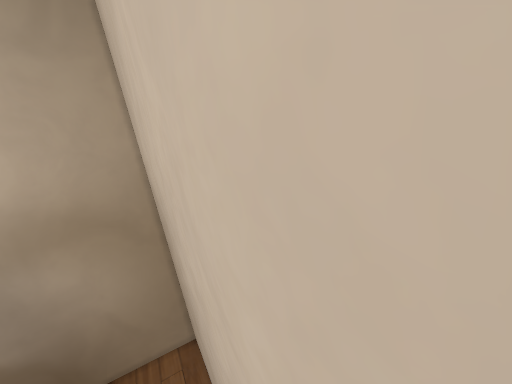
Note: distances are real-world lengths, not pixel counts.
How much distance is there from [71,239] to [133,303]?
1.873ft

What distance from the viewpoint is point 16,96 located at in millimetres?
1336

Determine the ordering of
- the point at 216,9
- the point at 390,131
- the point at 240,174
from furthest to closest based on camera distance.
1. the point at 240,174
2. the point at 216,9
3. the point at 390,131

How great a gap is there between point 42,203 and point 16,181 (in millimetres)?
162

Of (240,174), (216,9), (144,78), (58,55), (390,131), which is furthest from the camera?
(58,55)

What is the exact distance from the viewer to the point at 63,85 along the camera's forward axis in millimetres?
1415

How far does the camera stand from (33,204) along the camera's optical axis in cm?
141.6

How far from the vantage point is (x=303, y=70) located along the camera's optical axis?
3.18 inches

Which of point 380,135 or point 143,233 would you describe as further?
point 143,233

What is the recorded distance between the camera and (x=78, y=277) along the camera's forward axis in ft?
5.077

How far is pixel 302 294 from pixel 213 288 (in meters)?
0.294

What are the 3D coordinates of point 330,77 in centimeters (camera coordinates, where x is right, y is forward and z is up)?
(2.1, 7.2, 3.2)

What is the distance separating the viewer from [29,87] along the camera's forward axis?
1354mm

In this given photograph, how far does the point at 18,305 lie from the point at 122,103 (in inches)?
50.94

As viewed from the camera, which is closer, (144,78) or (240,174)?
(240,174)

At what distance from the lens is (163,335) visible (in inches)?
71.34

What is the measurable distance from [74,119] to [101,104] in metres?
0.168

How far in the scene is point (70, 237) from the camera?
1507 millimetres

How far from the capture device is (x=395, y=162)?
61mm

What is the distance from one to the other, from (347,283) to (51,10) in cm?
196.5

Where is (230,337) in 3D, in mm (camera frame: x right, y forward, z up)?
(-37, 371, -211)

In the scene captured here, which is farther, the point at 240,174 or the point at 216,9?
the point at 240,174

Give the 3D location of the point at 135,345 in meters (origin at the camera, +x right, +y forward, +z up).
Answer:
(-0.820, 1.737, -1.045)
